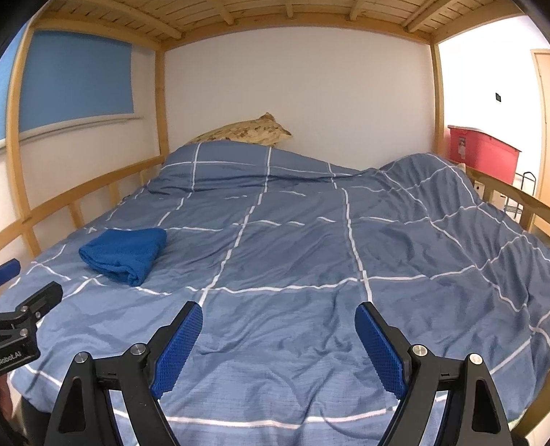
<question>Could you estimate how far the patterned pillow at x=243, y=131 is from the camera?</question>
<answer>Roughly 102.8 cm</answer>
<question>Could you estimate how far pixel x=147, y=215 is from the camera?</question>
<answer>Roughly 75.2 cm</answer>
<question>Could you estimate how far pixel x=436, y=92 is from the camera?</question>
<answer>Roughly 98.8 cm</answer>
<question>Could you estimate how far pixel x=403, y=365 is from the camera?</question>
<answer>Roughly 5.8 cm</answer>
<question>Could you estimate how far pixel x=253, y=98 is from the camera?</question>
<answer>Roughly 123.4 cm</answer>
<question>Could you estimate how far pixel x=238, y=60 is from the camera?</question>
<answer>Roughly 114.4 cm</answer>
